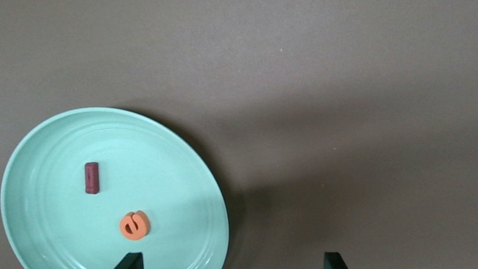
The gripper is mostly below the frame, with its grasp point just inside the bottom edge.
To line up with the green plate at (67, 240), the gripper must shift left.
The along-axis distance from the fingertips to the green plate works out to 113mm.
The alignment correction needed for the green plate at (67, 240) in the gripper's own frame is 163mm to the left and 38mm down.
